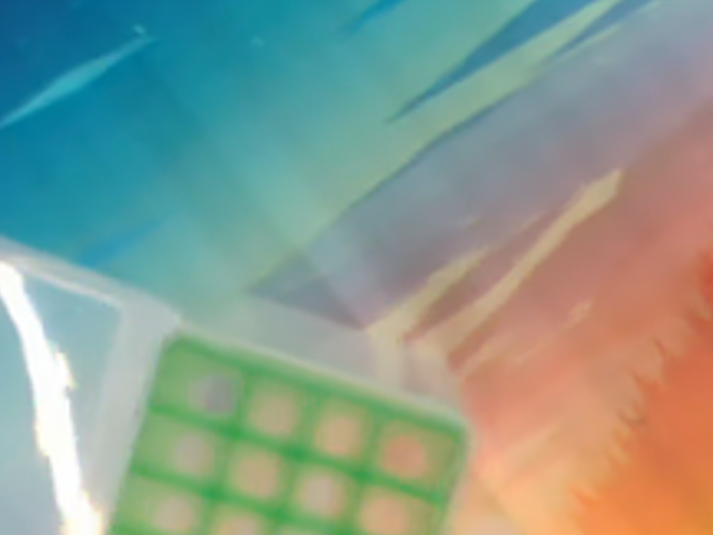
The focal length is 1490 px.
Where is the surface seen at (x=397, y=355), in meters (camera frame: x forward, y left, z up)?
(0.527, -0.015, -0.031)

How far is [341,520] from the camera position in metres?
0.40

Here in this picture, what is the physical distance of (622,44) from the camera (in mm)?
513

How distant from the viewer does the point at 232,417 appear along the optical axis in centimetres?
39.5

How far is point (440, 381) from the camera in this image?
526mm

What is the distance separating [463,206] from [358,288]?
47mm

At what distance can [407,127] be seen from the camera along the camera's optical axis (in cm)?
52.0

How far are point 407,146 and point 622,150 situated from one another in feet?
0.24

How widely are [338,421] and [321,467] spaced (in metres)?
0.01

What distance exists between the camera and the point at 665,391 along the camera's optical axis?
20.58 inches

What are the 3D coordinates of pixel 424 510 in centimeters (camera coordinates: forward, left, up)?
(39.4, -1.8, -6.3)

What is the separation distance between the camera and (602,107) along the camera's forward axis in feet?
1.69

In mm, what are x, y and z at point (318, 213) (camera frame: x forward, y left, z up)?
(524, 13, 19)

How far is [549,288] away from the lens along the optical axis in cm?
52.2

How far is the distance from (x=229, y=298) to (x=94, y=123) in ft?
0.26

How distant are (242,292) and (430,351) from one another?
7.0 centimetres

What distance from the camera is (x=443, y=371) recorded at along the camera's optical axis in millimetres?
526

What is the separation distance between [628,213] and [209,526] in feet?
0.66
